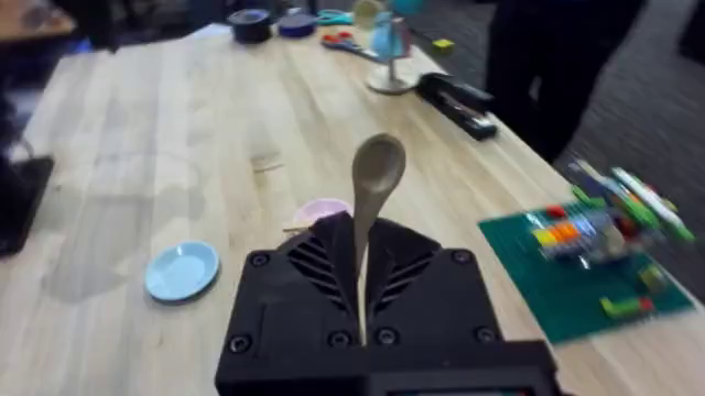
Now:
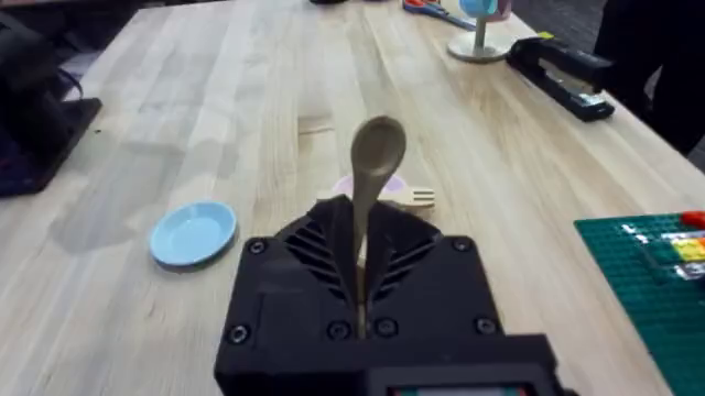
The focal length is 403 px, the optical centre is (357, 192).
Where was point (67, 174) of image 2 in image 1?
[41, 232]
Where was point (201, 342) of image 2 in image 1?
[210, 357]
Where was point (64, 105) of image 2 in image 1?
[17, 166]
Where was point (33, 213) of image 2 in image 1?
[18, 274]
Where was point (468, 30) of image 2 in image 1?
[380, 63]
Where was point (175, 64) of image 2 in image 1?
[118, 113]
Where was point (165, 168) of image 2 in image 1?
[138, 217]
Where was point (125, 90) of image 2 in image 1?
[73, 144]
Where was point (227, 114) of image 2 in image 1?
[183, 160]
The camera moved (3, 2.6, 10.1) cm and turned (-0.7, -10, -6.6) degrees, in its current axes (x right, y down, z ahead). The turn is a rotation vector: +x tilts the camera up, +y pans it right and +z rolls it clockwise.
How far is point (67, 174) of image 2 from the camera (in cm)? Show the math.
Match in image 1: (41, 232)
Lens distortion: small
Without the rotation = (41, 232) rotated by (0.7, 10, 6.6) degrees = (140, 194)
Parallax in x = 140 − 67 = 73 px
Pixels from centre = 140 − 357 = -217 px
Depth = (focal length × move right − pixels from centre × move ahead) ÷ parallax = (403 × 3 − (-217) × 10.1) ÷ 73 = (1209 − (-2191.7)) ÷ 73 = 3400.7 ÷ 73 = 46.6 cm
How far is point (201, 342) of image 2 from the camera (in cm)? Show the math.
Match in image 1: (210, 357)
Lens distortion: small
Without the rotation = (210, 357) rotated by (0.7, 10, 6.6) degrees = (270, 330)
Parallax in x = 270 − 201 = 69 px
Pixels from centre = 270 − 357 = -87 px
Depth = (focal length × move right − pixels from centre × move ahead) ÷ parallax = (403 × 3 − (-87) × 10.1) ÷ 69 = (1209 − (-878.7)) ÷ 69 = 2087.7 ÷ 69 = 30.3 cm
